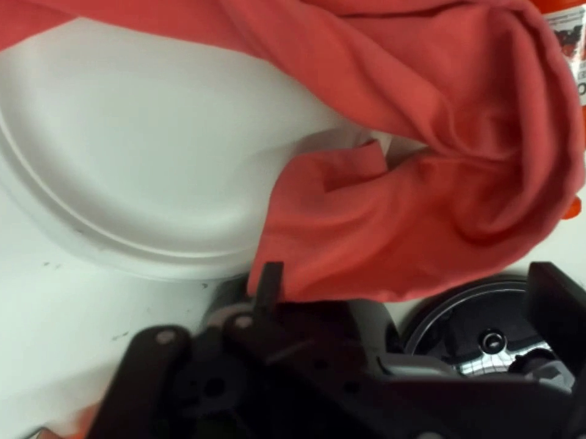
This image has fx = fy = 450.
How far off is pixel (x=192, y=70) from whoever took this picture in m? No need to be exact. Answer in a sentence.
Pixel (x=192, y=70) sits 0.19 m from the camera.
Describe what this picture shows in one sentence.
A red cloth lies twisted across a white plate on a white surface, with a round black lid-like object and the dark parts of a gripper along the bottom.
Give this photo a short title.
Red cloth over white plate
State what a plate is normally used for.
A plate is normally used for serving and holding food.
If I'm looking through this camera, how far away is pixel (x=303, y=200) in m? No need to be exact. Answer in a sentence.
Pixel (x=303, y=200) has a depth from the camera of 0.19 m.
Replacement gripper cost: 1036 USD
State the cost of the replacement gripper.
The replacement gripper costs 1036 USD.
